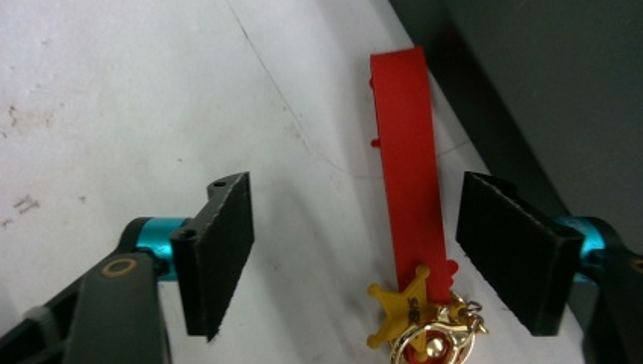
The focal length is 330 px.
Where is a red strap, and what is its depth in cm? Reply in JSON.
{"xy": [398, 67], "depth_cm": 10.2}
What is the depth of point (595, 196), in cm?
11.1
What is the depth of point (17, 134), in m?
0.117
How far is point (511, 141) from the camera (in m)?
0.094
